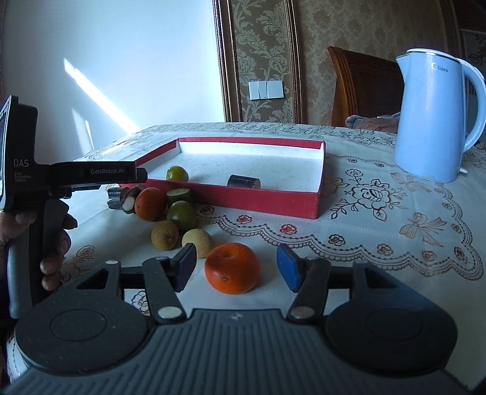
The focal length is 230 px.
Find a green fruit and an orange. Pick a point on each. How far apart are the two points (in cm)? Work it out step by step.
Green fruit: at (182, 215), depth ≈ 23.9 cm
Orange: at (232, 267), depth ≈ 15.9 cm
Offset in the image plane ≈ 6.3 cm
Depth offset = 23.9 - 15.9 = 8.0 cm
Distance = √(offset in the image plane² + depth offset²) = √(6.3² + 8.0²) = 10.2 cm
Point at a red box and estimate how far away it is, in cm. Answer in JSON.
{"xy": [261, 199], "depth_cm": 25.6}
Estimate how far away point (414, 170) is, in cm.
31.3
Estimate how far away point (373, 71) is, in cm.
106.5
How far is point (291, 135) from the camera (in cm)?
55.3
